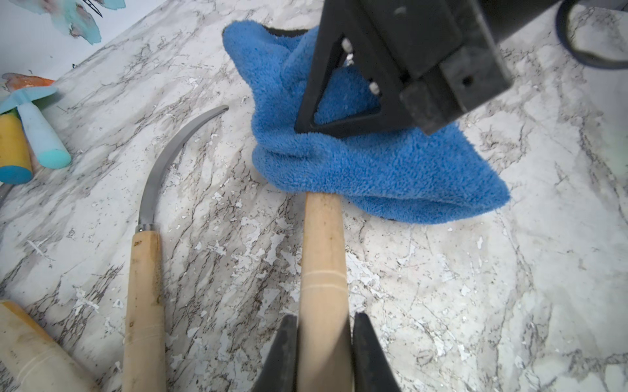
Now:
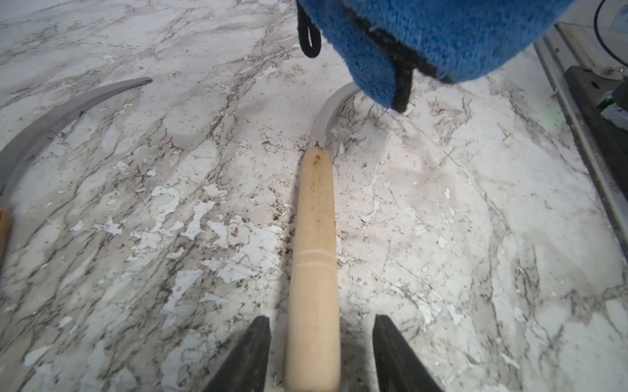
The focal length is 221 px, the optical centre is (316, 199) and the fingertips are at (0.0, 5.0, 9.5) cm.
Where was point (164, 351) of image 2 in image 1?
[260, 342]
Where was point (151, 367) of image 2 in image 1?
[254, 350]
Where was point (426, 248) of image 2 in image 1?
[449, 294]
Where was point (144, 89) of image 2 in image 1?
[223, 118]
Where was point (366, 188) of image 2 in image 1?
[405, 231]
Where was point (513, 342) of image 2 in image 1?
[507, 382]
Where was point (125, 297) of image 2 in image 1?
[234, 302]
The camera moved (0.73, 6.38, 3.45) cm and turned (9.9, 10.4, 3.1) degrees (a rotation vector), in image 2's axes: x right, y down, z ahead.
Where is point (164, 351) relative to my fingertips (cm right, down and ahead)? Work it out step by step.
Same point in image 1: (260, 342)
Lens distortion: small, but non-square pixels can throw off triangulation
Depth by eye ≈ 10.1 cm
Right of the camera ≈ -7.0 cm
Down from the camera ≈ 6.5 cm
Offset = (right, down, depth) - fingertips = (-7.0, 6.5, 10.1) - (0.0, 5.0, 9.5) = (-7.0, 1.5, 0.6) cm
If I closed now, would that point be between the fingertips? no
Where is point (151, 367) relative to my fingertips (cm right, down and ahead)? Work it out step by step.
Same point in image 1: (254, 350)
Lens distortion: small, but non-square pixels can throw off triangulation
Depth by eye ≈ 9.8 cm
Right of the camera ≈ -7.4 cm
Down from the camera ≈ 7.0 cm
Offset = (right, down, depth) - fingertips = (-7.4, 7.0, 9.8) - (0.0, 5.0, 9.5) = (-7.4, 2.0, 0.3) cm
If I closed now, would that point be between the fingertips? no
